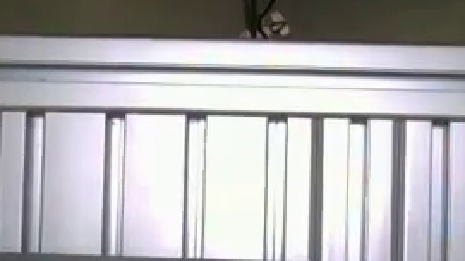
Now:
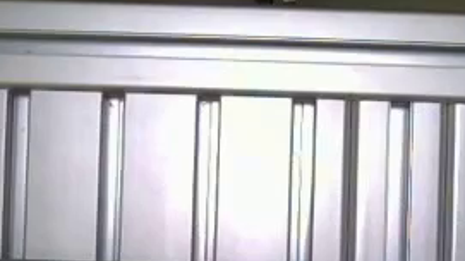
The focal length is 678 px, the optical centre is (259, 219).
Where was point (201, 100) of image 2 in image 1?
[190, 119]
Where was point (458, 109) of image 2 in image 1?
[406, 126]
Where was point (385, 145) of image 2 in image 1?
[344, 156]
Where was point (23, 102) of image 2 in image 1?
[38, 122]
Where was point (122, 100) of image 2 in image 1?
[123, 120]
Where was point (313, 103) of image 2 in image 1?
[283, 122]
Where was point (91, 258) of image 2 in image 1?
[97, 252]
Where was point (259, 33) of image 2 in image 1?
[238, 63]
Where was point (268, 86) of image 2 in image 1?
[245, 108]
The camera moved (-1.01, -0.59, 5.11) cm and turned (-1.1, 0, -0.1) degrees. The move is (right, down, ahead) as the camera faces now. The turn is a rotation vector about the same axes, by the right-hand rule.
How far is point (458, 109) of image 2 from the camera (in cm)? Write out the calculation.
Same point in image 1: (406, 126)
Lens distortion: small
With the camera's turn undone = (406, 126) rotated by (1.1, 0, 0.1) degrees = (407, 113)
Parallax in x = 407 - 458 = -51 px
Pixels from centre = 407 - 259 = 148 px
Depth = (focal length * move right - pixels from centre * move ahead) / parallax = (678 * (-1.01) - 148 * 5.11) / (-51) = (-684.78 - 756.28) / (-51) = -1441.06 / (-51) = 28.3 cm
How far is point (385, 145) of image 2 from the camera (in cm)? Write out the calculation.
Same point in image 1: (344, 156)
Lens distortion: small
With the camera's turn undone = (344, 156) rotated by (1.1, 0, 0.1) degrees = (344, 143)
Parallax in x = 344 - 385 = -41 px
Pixels from centre = 344 - 259 = 85 px
Depth = (focal length * move right - pixels from centre * move ahead) / parallax = (678 * (-1.01) - 85 * 5.11) / (-41) = (-684.78 - 434.35) / (-41) = -1119.13 / (-41) = 27.3 cm
